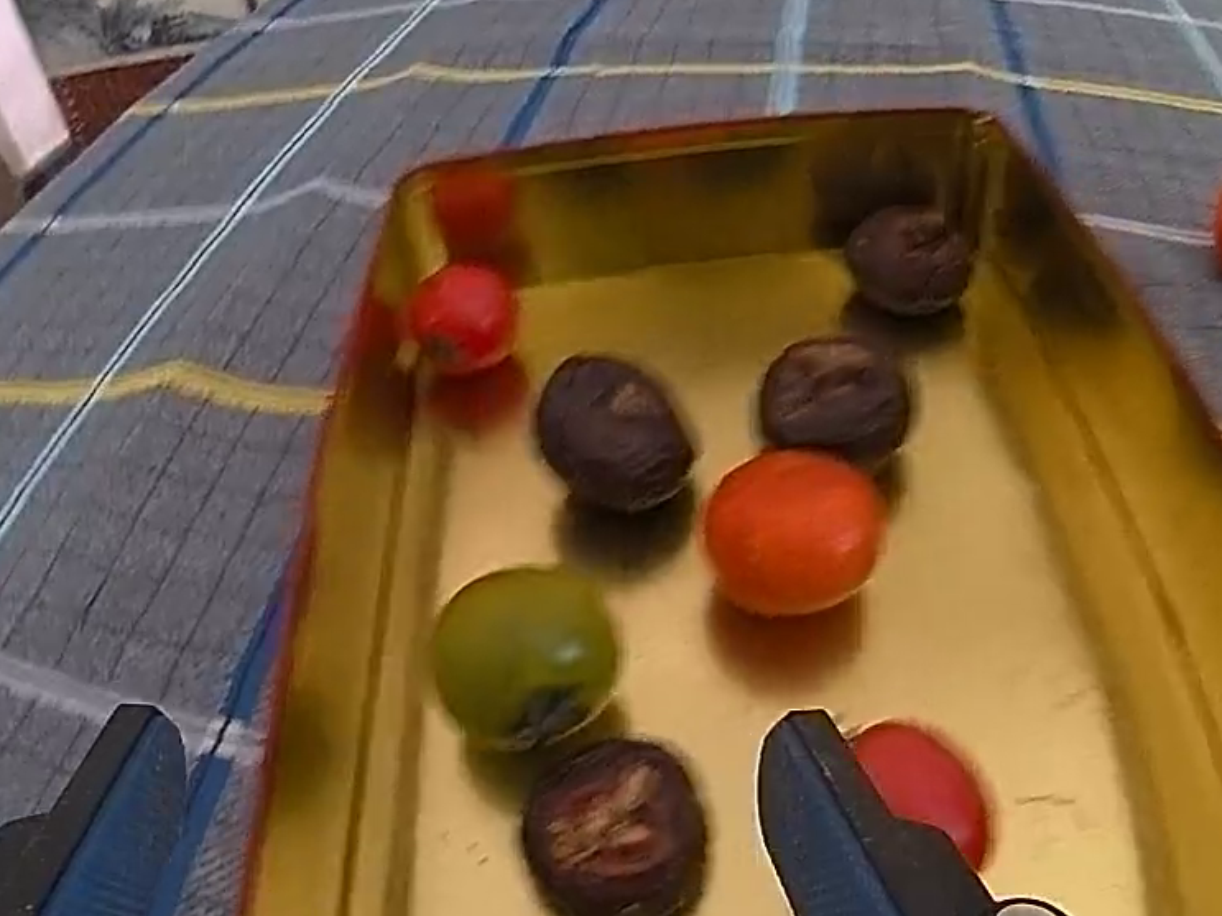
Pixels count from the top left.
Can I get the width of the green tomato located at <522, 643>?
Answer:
34 millimeters
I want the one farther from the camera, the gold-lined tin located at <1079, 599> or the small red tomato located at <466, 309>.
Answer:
The small red tomato.
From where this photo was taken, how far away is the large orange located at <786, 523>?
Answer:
189 millimeters, roughly.
